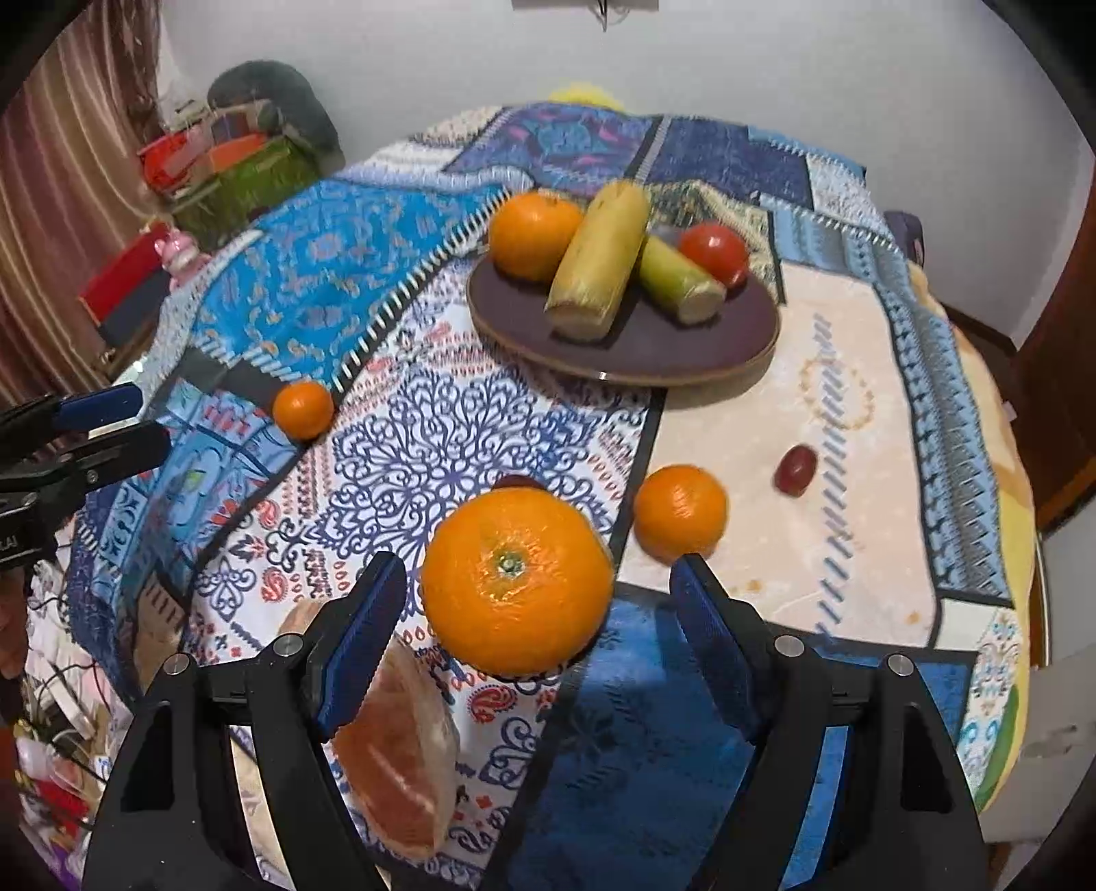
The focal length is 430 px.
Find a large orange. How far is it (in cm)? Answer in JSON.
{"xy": [518, 580], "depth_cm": 11.6}
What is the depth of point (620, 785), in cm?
10.9
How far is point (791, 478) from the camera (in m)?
0.170
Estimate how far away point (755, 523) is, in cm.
16.7
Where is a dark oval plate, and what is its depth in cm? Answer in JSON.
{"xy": [686, 343], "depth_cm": 22.1}
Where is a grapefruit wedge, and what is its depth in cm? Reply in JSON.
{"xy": [401, 748], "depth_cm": 10.1}
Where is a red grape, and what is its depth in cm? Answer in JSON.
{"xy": [796, 470], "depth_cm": 16.9}
